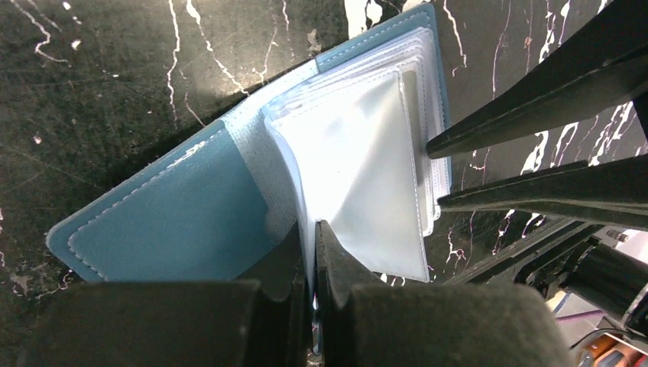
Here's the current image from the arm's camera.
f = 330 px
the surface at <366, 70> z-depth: 13.1 centimetres
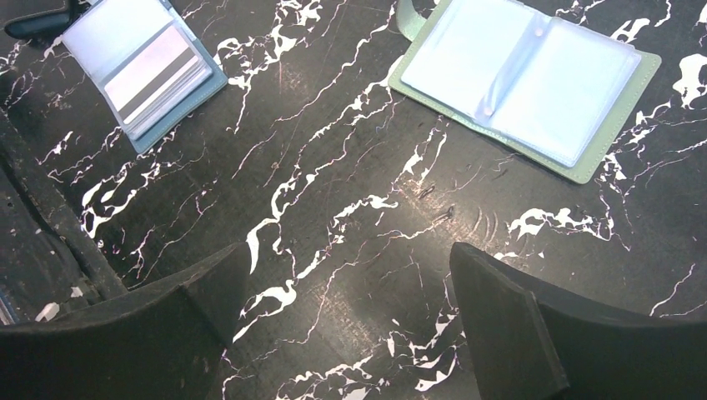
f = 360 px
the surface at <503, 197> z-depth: 25.3 centimetres
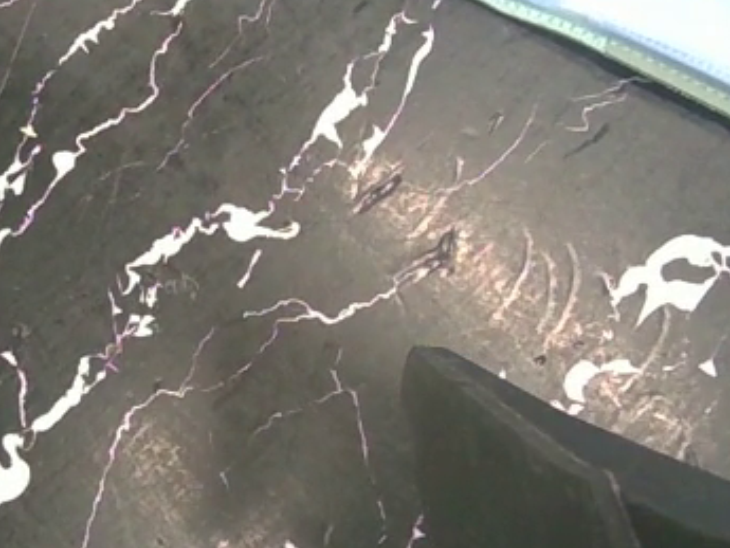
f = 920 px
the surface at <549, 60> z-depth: 24.9 centimetres
